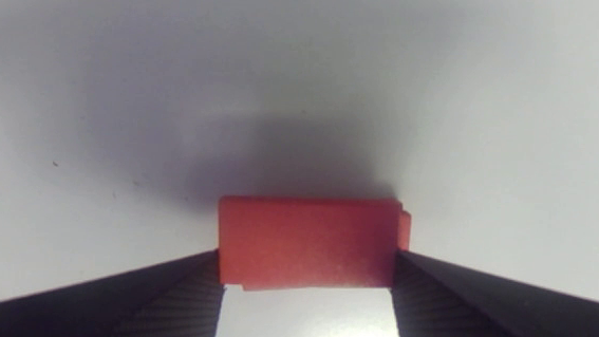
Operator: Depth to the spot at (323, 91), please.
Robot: It's 13.5 cm away.
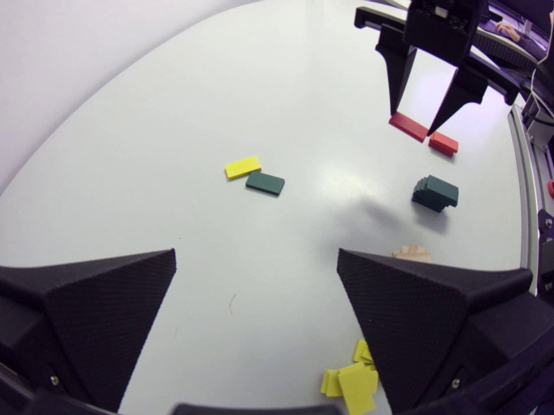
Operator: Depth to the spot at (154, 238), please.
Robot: It's 28.1 cm away.
